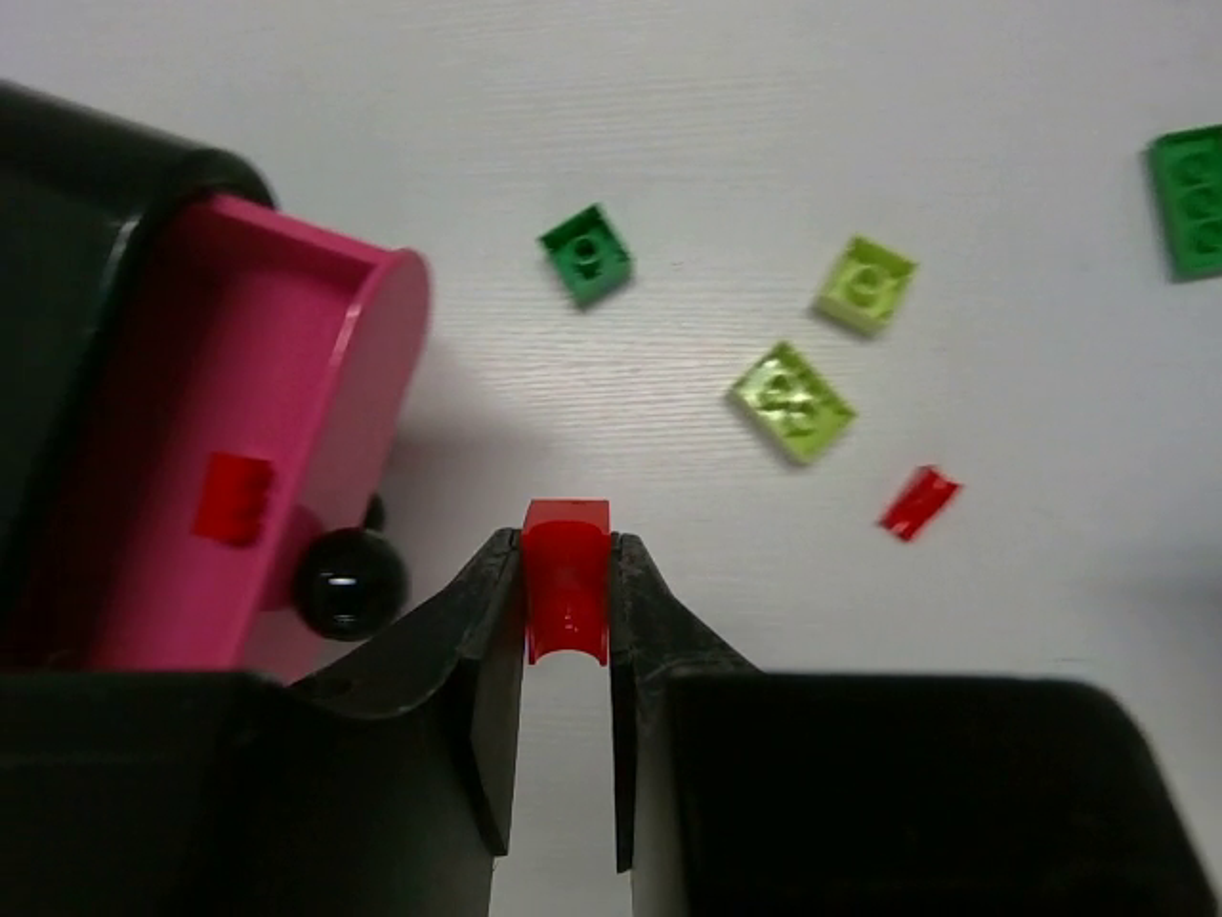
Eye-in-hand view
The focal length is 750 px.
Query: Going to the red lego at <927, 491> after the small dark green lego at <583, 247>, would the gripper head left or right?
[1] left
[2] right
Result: 2
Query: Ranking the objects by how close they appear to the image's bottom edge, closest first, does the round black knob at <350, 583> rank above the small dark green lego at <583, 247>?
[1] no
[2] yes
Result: 2
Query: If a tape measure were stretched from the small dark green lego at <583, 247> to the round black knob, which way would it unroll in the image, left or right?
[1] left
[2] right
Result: 1
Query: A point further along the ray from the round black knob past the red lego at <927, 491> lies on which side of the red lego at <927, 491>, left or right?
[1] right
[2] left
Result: 1
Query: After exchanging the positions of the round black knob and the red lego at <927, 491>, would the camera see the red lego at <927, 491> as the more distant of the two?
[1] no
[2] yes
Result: 1
